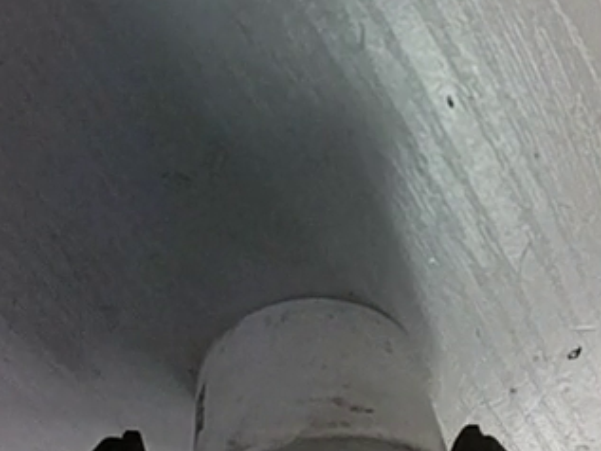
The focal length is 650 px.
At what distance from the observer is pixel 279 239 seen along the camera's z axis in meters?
0.093

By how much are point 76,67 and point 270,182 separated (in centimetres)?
3.0

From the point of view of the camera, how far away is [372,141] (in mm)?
87

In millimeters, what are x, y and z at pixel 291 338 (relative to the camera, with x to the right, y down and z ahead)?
(-1, 16, 91)

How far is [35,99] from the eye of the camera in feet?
0.264

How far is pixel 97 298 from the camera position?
97 mm

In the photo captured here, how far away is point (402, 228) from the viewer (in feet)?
0.308

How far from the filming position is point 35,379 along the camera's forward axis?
105 millimetres

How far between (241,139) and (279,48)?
0.013 m

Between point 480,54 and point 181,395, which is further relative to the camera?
point 181,395

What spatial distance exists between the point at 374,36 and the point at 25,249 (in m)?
0.059

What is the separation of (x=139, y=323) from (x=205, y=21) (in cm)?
4.8

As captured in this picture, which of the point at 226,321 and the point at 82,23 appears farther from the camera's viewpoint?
the point at 226,321

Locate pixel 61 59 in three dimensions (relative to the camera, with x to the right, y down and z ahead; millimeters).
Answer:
(-31, -21, 78)

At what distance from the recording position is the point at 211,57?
7.9 cm

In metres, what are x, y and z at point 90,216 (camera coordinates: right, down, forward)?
(-0.030, -0.001, 0.089)

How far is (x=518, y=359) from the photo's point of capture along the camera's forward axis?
0.358 feet

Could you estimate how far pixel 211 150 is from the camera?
86mm
